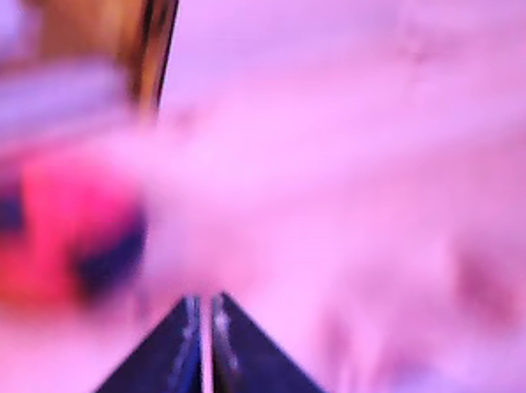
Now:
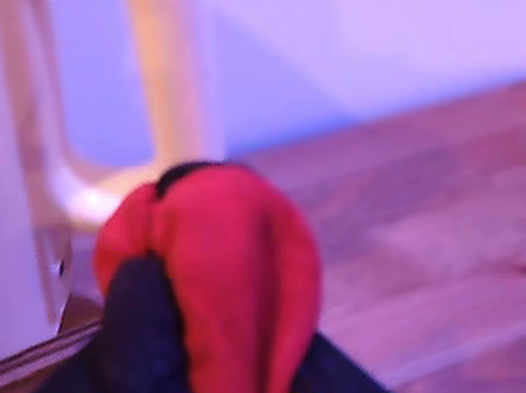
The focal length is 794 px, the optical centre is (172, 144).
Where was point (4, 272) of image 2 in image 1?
out of view
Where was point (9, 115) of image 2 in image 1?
out of view
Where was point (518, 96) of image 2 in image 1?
out of view
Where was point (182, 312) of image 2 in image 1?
moved
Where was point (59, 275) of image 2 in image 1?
out of view
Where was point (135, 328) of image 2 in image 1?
on the gripper
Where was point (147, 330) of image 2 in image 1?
on the gripper
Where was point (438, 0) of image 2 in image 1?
out of view
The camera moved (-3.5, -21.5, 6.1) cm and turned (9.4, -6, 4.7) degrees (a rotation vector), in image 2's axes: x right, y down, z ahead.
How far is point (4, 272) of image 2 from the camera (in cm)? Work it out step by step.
Match in image 1: out of view, so can't triangulate
Estimated depth ≈ 30.0 cm
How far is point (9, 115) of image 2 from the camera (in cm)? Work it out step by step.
Match in image 1: out of view, so can't triangulate
Estimated depth ≈ 27.0 cm
